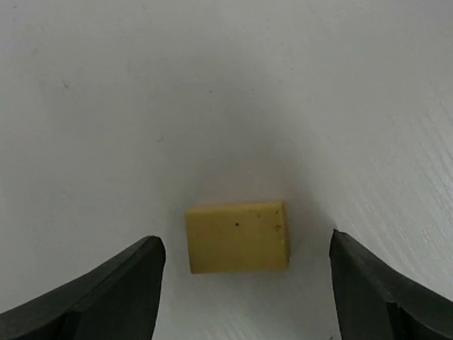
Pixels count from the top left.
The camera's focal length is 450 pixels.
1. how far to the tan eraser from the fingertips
0.7 cm
